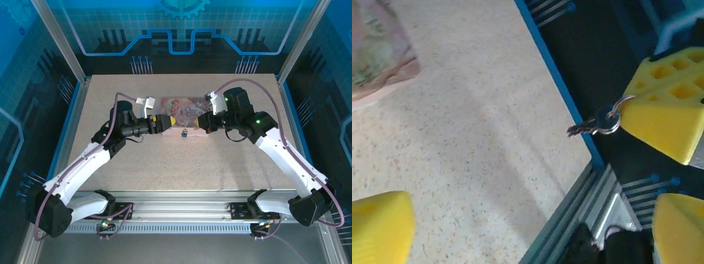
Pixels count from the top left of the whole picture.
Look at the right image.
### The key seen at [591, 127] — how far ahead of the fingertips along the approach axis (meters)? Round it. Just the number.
0.08

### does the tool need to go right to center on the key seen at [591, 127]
Yes.

